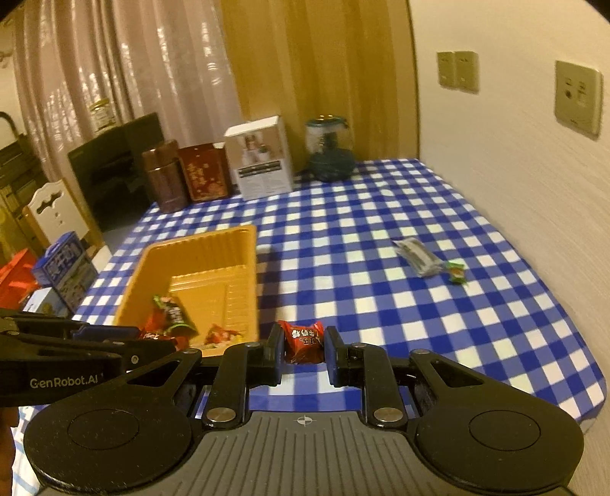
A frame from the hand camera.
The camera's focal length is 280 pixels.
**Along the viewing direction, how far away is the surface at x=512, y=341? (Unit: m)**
0.278

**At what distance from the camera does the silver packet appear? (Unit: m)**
0.414

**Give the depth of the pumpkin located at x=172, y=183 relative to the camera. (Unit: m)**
not in the image

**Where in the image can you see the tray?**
x=153, y=260

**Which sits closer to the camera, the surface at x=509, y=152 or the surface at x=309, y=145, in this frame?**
surface at x=509, y=152

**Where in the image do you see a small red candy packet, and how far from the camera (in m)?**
x=303, y=340, 0.133 m

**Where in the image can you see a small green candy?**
x=456, y=272

